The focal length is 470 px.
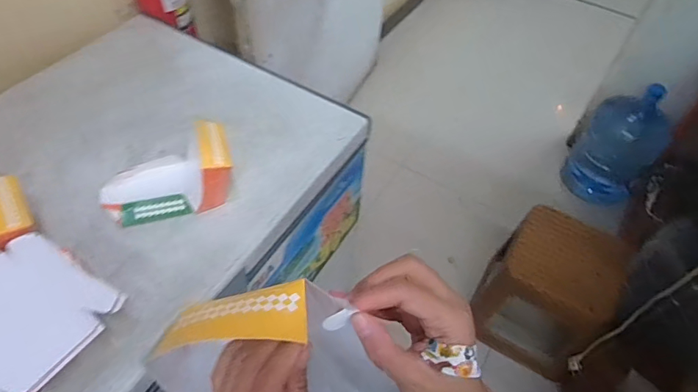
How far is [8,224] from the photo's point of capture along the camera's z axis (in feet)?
1.954

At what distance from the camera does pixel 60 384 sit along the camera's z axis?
1.902ft

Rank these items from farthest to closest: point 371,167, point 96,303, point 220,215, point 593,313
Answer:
1. point 371,167
2. point 593,313
3. point 220,215
4. point 96,303

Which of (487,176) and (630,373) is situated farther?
(487,176)

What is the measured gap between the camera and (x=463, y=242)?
187.6 centimetres

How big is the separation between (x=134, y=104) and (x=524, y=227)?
106.7 cm

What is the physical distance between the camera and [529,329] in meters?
1.425

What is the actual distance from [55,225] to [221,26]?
715 mm

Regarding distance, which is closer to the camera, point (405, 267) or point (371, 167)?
point (405, 267)

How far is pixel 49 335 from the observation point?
52.2cm

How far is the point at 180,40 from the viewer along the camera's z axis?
97.3 centimetres

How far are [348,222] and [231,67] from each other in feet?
1.377

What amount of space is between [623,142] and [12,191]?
1779 millimetres

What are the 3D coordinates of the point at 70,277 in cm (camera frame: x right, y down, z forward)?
(-33.8, 9.9, 56.7)

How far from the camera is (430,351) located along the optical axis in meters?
0.283

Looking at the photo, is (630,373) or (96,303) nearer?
(96,303)

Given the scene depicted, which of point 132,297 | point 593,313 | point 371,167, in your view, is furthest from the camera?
point 371,167

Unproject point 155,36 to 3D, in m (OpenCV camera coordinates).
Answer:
(-0.407, -0.336, 0.981)

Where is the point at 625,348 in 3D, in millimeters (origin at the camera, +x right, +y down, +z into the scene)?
(750, 413, 1264)

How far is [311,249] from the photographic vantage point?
37.09 inches

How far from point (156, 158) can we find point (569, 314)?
1.073 metres

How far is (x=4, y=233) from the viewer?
58.9 centimetres

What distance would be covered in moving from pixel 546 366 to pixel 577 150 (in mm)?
870
